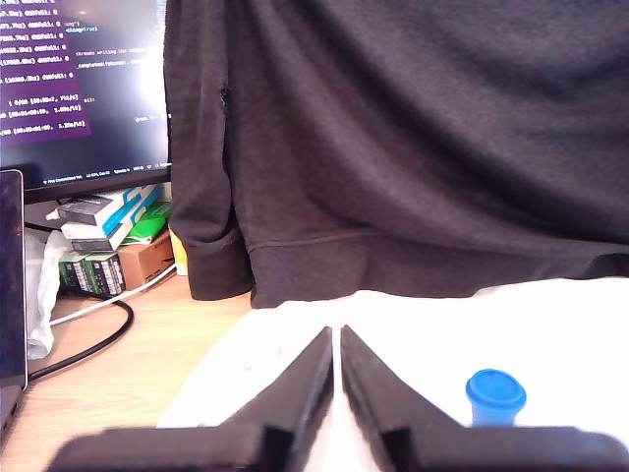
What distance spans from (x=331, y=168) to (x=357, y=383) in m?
0.330

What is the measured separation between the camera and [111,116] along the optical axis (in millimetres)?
497

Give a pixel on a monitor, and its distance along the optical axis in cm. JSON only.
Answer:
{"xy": [84, 88], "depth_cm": 47.8}

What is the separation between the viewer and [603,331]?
374 mm

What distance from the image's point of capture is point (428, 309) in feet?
1.455

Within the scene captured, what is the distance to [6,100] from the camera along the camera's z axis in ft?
1.478

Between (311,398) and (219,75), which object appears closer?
(311,398)

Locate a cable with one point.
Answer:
[97, 345]

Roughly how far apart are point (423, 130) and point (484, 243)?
0.128 meters

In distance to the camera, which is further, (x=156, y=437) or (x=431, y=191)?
(x=431, y=191)

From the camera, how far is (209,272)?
1.630 ft

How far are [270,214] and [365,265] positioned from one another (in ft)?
0.370

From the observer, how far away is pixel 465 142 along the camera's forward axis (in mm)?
392

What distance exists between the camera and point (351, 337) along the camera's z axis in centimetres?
12.1

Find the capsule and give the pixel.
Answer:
[493,396]

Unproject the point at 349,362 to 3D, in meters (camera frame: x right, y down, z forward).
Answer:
(0.007, 0.030, 0.106)

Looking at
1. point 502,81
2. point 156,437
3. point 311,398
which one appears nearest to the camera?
point 156,437

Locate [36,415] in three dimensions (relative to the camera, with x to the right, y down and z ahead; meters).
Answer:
(-0.236, 0.152, 0.374)

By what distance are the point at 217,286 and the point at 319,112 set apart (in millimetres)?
236

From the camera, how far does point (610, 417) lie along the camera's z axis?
30.0 cm
